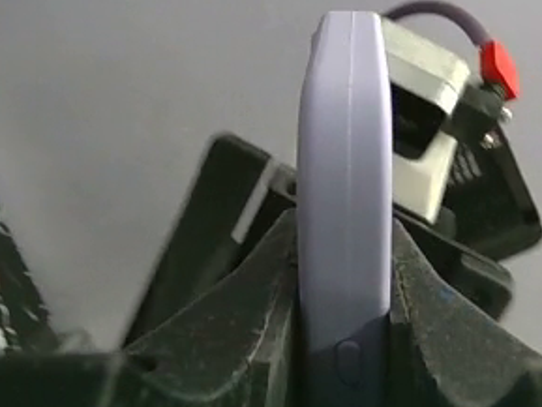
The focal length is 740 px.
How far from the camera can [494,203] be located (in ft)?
1.059

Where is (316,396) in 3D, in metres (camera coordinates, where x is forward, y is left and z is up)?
(0.093, -0.006, -0.024)

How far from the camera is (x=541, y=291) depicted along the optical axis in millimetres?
783

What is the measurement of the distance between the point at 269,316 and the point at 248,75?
2.178 ft

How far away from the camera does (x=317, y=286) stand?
0.300 feet

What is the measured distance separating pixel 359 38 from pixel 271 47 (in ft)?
2.114

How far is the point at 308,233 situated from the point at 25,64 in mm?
743

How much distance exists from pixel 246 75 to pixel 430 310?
26.21 inches

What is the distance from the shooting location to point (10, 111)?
789 millimetres

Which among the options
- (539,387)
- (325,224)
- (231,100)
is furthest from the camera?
(231,100)

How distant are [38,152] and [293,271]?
0.735 meters

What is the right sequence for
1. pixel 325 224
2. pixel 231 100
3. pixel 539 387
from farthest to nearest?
1. pixel 231 100
2. pixel 325 224
3. pixel 539 387

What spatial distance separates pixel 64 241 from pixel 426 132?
64.1 cm

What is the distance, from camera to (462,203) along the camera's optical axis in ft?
1.064

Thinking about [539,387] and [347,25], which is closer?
[539,387]

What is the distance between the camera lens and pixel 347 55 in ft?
0.306

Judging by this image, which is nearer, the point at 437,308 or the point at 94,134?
the point at 437,308

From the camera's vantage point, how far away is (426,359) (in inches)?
2.97

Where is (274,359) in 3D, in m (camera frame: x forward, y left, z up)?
(0.079, -0.001, -0.016)

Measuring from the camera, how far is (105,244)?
32.53 inches

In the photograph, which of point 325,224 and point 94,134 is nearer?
point 325,224

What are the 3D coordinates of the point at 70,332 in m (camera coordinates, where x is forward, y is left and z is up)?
(0.858, 0.220, -0.142)

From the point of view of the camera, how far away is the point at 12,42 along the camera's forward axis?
2.522ft
